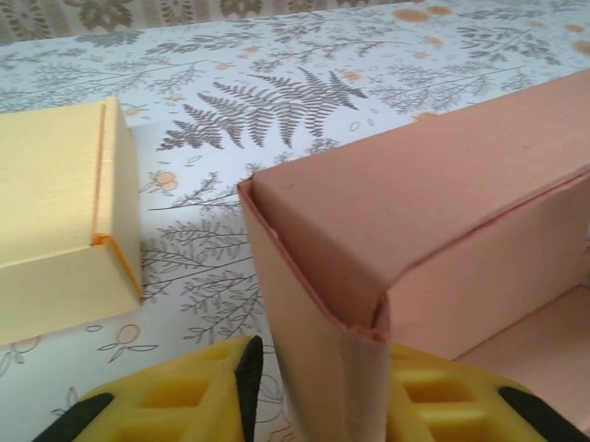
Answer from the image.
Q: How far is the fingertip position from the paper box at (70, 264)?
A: approx. 87 mm
